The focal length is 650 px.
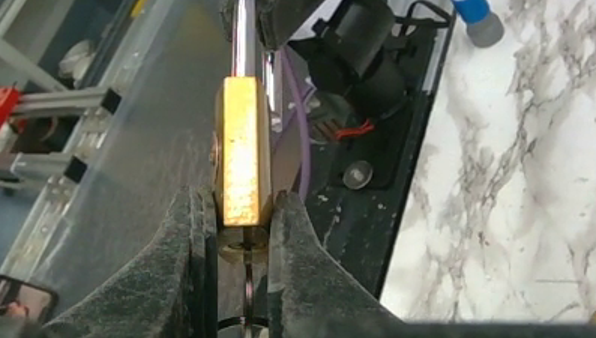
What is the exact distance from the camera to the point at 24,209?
1.002 meters

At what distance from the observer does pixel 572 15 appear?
59.0cm

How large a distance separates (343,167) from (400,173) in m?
0.064

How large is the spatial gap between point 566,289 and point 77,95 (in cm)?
76.2

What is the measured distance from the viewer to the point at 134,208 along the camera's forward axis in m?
0.806

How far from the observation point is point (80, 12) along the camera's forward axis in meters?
2.667

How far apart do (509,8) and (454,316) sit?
30.9 centimetres

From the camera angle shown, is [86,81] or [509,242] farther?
[86,81]

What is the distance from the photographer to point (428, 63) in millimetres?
653

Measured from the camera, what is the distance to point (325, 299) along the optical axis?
8.4cm

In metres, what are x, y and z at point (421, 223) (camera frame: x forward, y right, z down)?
(0.571, 0.105, 0.046)

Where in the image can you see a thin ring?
(240,320)

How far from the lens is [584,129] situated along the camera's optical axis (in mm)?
529

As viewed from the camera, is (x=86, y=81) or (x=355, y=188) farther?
(x=86, y=81)

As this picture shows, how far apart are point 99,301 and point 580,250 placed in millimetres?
461

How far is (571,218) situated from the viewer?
0.498 m

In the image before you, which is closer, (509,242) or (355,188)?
(509,242)

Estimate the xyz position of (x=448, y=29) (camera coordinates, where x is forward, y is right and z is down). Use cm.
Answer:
(66.6, 15.4, -14.4)
